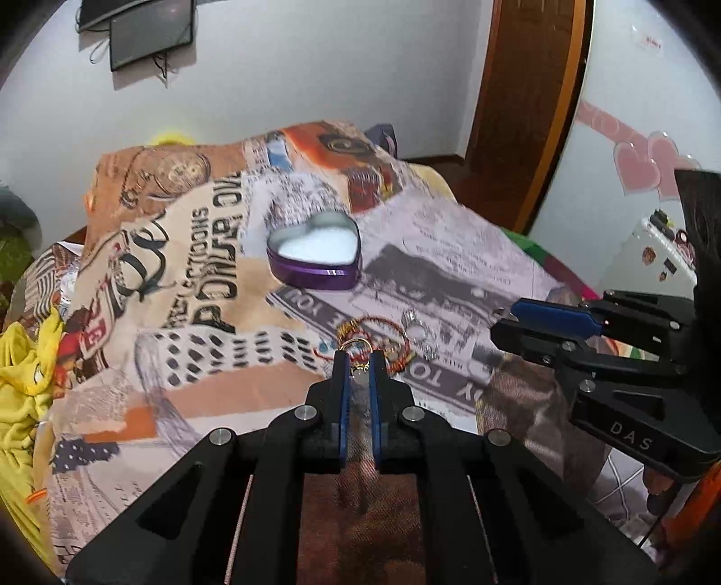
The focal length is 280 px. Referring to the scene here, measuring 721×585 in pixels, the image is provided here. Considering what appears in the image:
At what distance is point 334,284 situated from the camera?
0.873 ft

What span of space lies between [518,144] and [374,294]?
1941 millimetres

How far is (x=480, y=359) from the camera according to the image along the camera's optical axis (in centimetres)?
20.5

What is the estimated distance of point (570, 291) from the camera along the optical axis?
263mm

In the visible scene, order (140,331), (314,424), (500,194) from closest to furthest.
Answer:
(314,424) → (140,331) → (500,194)

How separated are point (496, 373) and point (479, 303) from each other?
76 mm

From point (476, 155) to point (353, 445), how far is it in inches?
90.41

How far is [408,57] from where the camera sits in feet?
4.078

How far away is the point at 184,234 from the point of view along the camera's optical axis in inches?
11.57

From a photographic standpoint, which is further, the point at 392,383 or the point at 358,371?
the point at 358,371

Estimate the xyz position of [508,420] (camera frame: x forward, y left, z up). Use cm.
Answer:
(15.7, -10.2, -9.0)

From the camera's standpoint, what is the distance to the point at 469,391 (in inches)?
7.06

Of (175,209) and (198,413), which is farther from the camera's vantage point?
(175,209)

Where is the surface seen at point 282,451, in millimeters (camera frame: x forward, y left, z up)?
(61, 20, -42)

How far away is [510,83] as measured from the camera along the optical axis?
130.5cm

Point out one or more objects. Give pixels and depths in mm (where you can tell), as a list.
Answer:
- small gold ring [356, 345]
- heart tin [316, 246]: 287 mm

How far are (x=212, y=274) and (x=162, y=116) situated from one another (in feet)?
4.155

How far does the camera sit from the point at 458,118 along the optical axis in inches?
70.58
